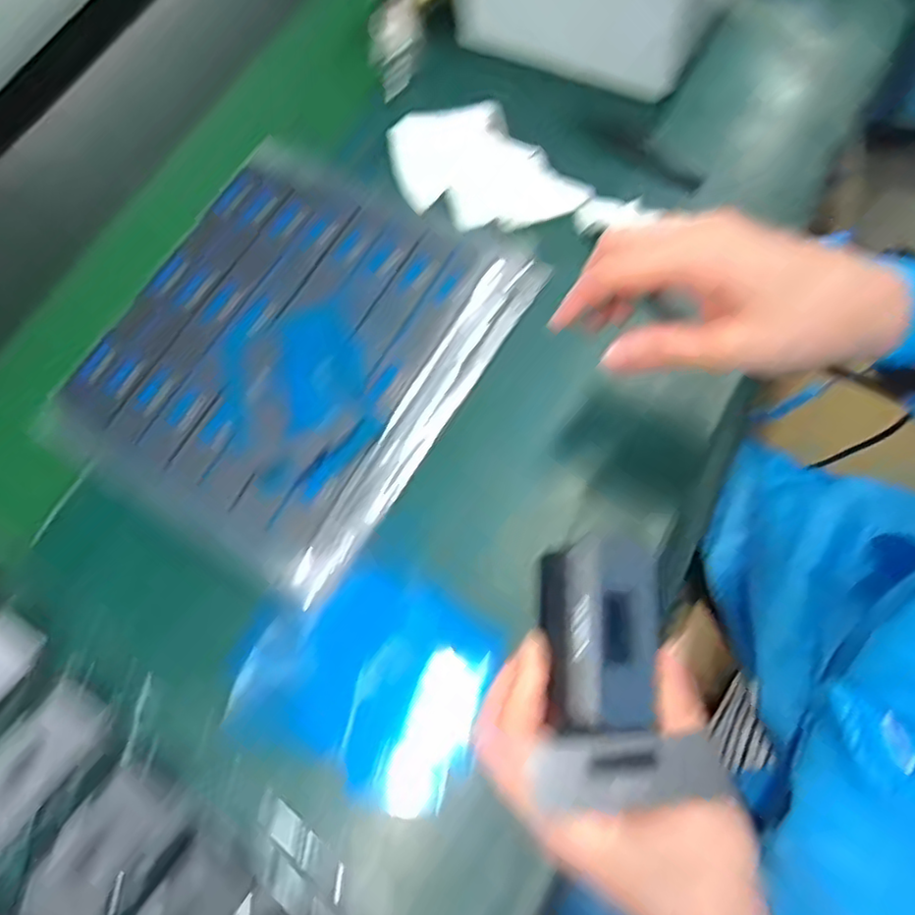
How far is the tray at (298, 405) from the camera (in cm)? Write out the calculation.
Opposite edges: (400, 201), (176, 527)
True span ~ 24.8 cm
Span in the image = sqrt((400 - 176)**2 + (527 - 201)**2) = 396 px
Focal length ~ 650 px
Depth = focal length * true span / span in the image = 650 * 24.8 / 396 = 40.7 cm
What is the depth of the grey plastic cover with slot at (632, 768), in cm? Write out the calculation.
Opposite edges: (530, 777), (726, 769)
True span ~ 7.2 cm
Span in the image = sqrt((726 - 530)**2 + (777 - 769)**2) = 196 px
Depth = focal length * true span / span in the image = 650 * 7.2 / 196 = 23.9 cm
